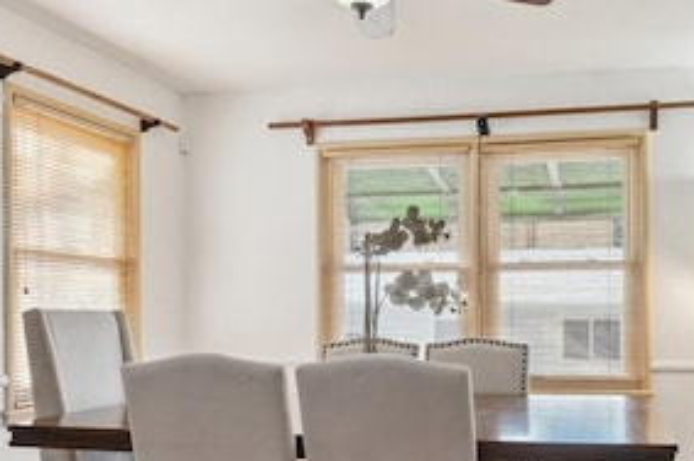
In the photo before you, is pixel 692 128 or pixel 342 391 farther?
pixel 692 128

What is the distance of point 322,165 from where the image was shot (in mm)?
4979

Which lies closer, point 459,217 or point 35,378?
point 35,378

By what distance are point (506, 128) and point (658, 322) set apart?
1.38 meters

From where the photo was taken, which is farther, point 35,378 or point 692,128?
point 692,128

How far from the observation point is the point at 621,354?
436 centimetres

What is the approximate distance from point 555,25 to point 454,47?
1.89 ft

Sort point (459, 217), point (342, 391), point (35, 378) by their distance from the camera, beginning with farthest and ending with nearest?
point (459, 217), point (35, 378), point (342, 391)

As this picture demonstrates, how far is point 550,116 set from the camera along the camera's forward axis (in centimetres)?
455

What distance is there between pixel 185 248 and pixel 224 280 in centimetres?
32

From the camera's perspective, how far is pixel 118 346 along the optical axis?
3387mm

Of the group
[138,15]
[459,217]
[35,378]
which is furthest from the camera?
[459,217]

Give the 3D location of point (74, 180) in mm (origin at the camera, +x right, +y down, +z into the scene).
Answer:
(-1338, -235, 4348)

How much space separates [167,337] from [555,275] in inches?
90.3

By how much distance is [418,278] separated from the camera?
2.56 m

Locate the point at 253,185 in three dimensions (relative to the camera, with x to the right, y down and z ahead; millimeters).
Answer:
(-544, -261, 5116)

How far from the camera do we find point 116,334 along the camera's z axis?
340cm

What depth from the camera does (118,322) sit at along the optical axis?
3.45 m

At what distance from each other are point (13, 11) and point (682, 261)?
3466mm

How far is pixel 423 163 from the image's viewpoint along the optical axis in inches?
190

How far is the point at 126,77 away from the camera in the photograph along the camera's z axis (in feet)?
15.5

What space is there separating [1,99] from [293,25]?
4.29 feet

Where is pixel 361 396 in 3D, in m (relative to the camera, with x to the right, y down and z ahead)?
(0.04, 0.41, 1.98)
